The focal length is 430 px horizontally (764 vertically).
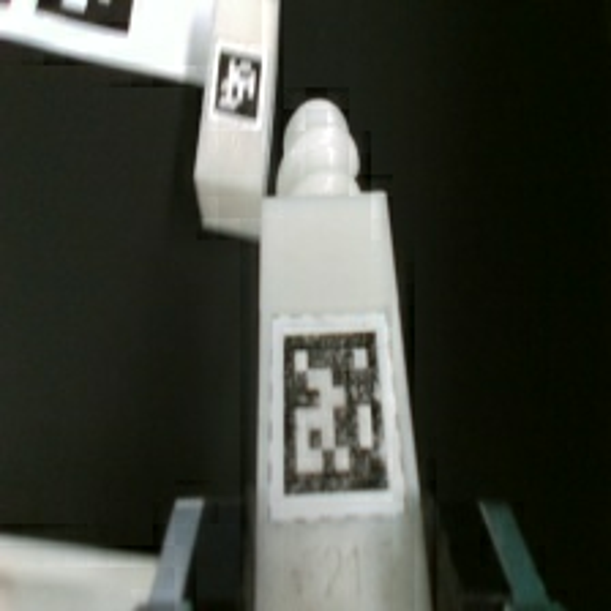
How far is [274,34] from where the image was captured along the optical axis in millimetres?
211

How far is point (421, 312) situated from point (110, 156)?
0.544 feet

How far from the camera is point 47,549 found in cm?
18.1

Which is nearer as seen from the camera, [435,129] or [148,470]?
[148,470]

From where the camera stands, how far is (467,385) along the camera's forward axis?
218mm

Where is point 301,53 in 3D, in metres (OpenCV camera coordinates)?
(-0.005, -0.079, 0.244)

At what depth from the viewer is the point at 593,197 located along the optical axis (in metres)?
0.25

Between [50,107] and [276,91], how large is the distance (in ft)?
0.38

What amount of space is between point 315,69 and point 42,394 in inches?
6.48

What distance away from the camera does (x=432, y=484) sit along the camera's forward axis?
207 millimetres

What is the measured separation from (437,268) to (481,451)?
2.21 inches

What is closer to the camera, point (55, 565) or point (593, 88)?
point (55, 565)

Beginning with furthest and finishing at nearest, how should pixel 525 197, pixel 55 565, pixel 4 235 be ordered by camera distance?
1. pixel 525 197
2. pixel 4 235
3. pixel 55 565

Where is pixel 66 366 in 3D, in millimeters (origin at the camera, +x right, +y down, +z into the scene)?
(-112, 17, 199)

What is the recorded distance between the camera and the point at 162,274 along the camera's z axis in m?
0.21

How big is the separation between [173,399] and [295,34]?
0.13 metres

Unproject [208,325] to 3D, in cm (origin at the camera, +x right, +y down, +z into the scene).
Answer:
(-4.9, 0.7, 21.0)

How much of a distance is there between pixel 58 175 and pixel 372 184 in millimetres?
160

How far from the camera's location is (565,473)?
21.4cm

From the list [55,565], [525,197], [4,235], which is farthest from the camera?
[525,197]

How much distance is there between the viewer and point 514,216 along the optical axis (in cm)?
23.9

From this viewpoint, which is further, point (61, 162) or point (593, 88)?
point (593, 88)

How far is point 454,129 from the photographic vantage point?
0.25 m
